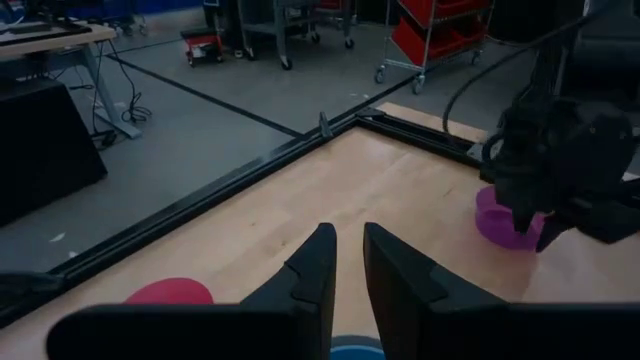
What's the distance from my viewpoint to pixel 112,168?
2.05 metres.

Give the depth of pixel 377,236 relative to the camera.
0.09 metres.

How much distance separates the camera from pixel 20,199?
1.67 metres.

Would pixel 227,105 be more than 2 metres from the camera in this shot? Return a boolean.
True

